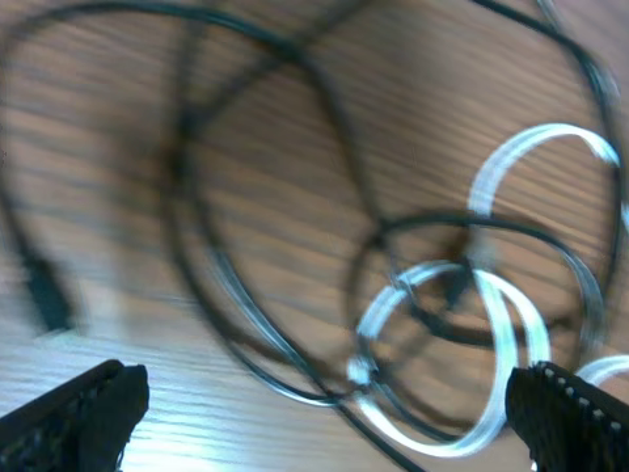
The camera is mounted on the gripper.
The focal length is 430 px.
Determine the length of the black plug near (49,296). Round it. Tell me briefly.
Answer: The overall length of the black plug near (49,296) works out to 3cm.
